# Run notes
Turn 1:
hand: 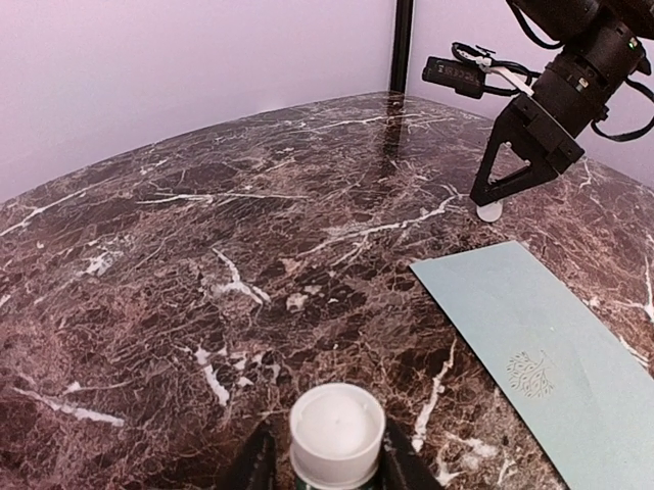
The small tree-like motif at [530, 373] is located 13.8 centimetres from the end effector's fingertips.
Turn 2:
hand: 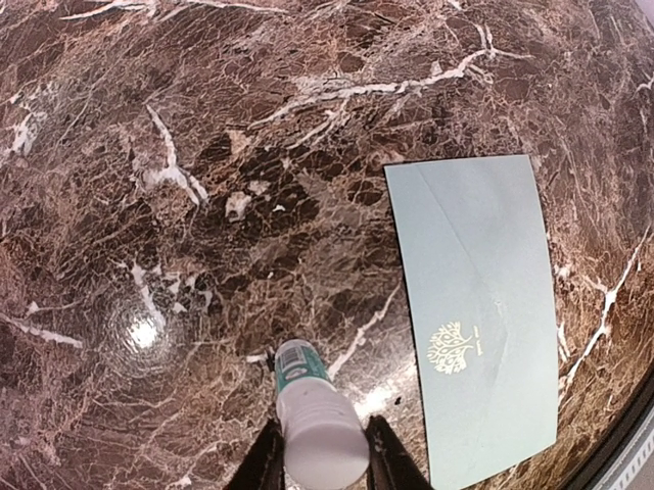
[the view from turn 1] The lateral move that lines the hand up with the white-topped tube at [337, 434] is 0.2 centimetres to the right.
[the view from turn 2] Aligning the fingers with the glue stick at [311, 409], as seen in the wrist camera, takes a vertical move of 0.9 centimetres up.
